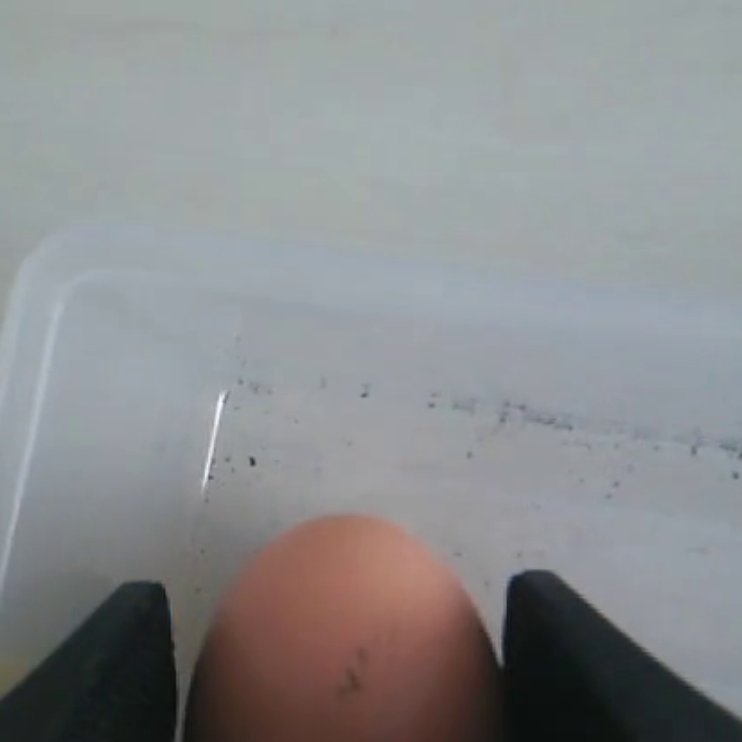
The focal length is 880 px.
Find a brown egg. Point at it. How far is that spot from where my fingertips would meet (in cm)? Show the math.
Where the fingertips would meet: at (335, 645), depth: about 12.0 cm
Brown egg: at (345, 741), depth: about 9.5 cm
Ahead = object depth - fingertip depth = 9.5 - 12.0 = -2.5 cm
Right of the fingertips: about 0.1 cm
Down from the fingertips: about 0.3 cm
Distance = sqrt(ahead^2 + right^2 + down^2) = sqrt((-2.5)^2 + 0.1^2 + 0.3^2) = 2.5 cm
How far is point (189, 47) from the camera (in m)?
0.166
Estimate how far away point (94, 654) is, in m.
0.095
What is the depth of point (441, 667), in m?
0.101
